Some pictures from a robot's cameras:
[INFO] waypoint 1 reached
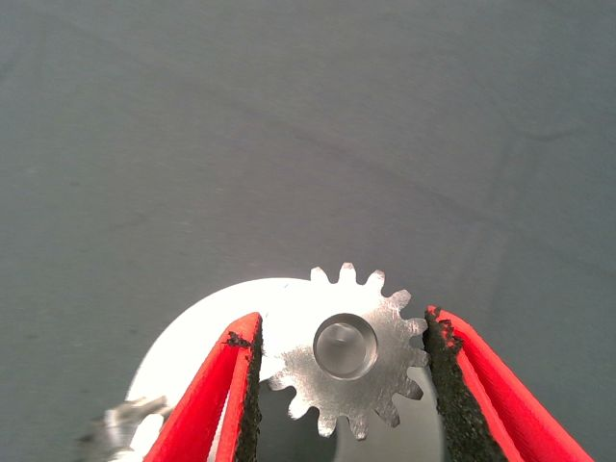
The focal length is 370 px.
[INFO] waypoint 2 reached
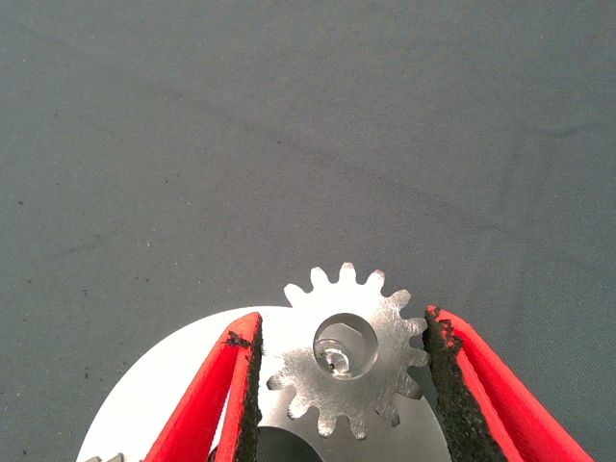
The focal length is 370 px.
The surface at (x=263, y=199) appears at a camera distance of 16.7 cm.
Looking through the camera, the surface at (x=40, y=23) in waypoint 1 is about 20.9 cm away.
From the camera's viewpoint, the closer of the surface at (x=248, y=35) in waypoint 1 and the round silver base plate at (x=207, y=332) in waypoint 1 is the round silver base plate at (x=207, y=332) in waypoint 1.
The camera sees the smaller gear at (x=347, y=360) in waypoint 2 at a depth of 9.6 cm.
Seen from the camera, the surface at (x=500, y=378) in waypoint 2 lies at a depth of 6.9 cm.
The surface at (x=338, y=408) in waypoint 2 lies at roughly 8.4 cm from the camera.
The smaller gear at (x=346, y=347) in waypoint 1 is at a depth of 9.4 cm.
